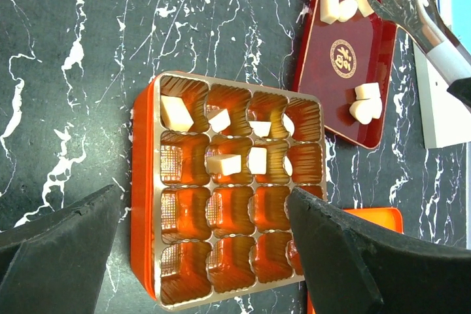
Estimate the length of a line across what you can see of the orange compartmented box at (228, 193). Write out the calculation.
True span ≈ 17.8 cm
Opposite edges: (226, 298), (231, 81)
Apparent span = sqrt((231 - 226)^2 + (298 - 81)^2) = 217 px
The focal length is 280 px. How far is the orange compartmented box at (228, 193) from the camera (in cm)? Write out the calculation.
Depth = focal length * true span / apparent span = 280 * 17.8 / 217 = 23.0 cm
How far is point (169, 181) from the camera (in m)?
0.26
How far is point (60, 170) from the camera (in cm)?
23.5
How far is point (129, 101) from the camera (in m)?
0.26
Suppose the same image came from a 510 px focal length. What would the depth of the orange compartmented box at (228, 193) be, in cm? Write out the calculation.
Depth = focal length * true span / apparent span = 510 * 17.8 / 217 = 41.8 cm
